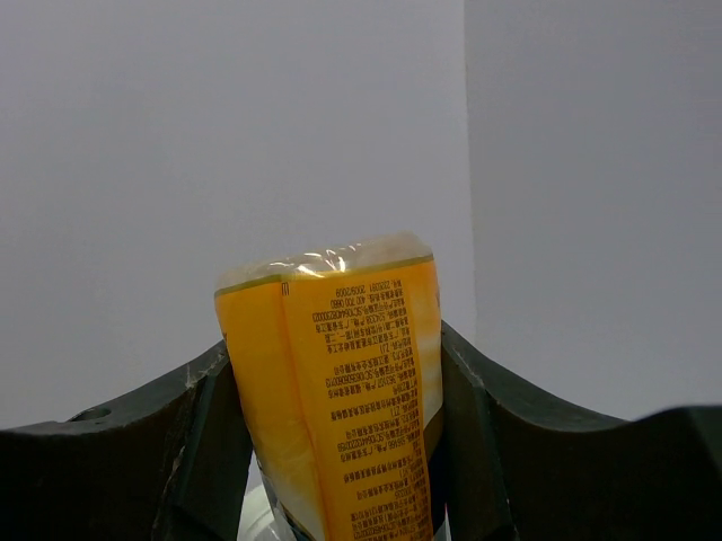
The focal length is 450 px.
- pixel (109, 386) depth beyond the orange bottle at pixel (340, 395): 37 cm
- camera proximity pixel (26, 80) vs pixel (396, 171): pixel (26, 80)
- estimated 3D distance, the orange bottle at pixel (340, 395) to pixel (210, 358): 3 cm
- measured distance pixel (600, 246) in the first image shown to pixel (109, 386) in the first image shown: 52 cm
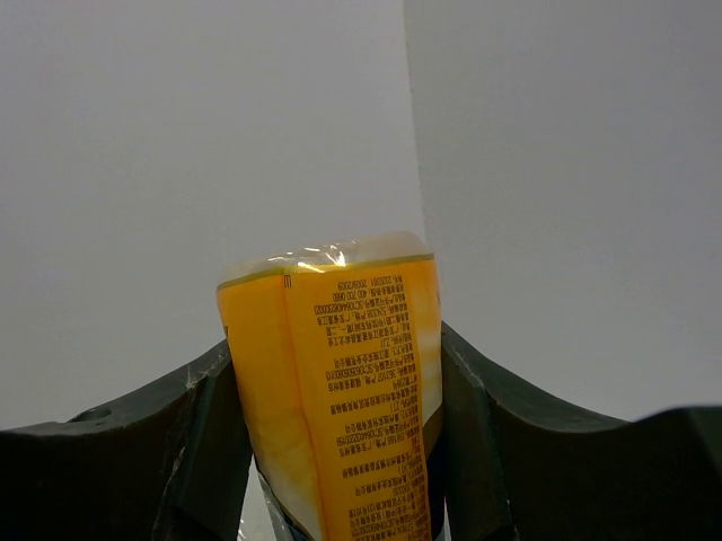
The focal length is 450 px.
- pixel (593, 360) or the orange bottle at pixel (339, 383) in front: the orange bottle at pixel (339, 383)
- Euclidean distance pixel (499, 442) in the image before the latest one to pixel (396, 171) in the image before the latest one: 50 cm
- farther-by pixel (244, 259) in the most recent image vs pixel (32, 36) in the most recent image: 12 cm
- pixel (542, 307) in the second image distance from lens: 45 cm
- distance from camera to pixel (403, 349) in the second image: 11 cm
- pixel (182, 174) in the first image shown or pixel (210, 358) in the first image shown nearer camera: pixel (210, 358) in the first image shown
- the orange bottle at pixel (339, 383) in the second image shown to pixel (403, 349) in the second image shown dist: 2 cm
